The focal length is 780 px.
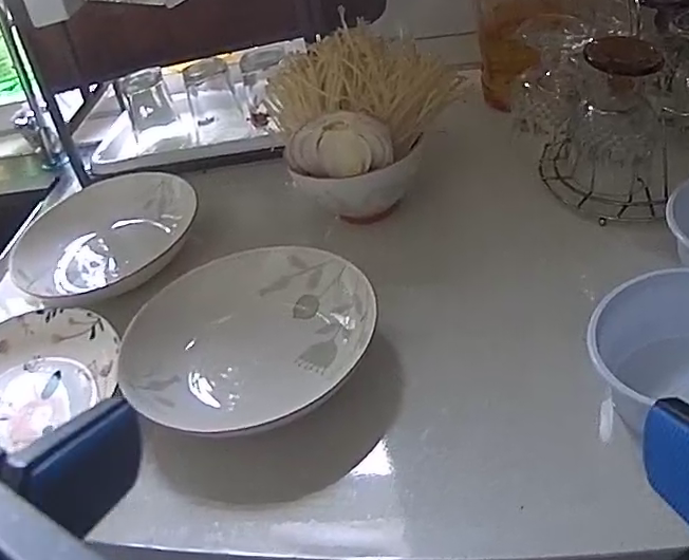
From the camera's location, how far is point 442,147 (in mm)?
729

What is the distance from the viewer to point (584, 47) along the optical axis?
0.54 m

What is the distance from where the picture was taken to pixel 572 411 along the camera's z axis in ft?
1.50

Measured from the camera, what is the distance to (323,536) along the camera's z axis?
1.403ft

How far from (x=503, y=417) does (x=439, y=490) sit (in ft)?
0.21

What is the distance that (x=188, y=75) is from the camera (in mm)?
790

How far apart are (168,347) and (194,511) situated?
140 mm

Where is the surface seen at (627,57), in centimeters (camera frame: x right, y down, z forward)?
(20.0, -15.6, 51.2)

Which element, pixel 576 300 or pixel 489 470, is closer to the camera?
pixel 489 470

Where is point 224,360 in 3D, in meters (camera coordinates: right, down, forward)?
(-0.085, 0.058, 0.550)

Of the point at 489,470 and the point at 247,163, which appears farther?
the point at 247,163

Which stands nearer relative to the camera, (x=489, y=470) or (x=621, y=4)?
(x=489, y=470)

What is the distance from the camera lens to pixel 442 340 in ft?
1.74

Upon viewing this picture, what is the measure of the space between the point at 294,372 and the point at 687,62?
386 mm

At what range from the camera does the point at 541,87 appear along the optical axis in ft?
1.93

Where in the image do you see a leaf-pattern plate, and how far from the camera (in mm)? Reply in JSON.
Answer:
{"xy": [249, 337], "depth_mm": 565}

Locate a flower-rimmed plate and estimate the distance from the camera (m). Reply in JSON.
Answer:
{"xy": [33, 376], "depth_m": 0.579}

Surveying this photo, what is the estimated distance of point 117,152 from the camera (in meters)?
0.86

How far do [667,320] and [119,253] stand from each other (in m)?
0.47
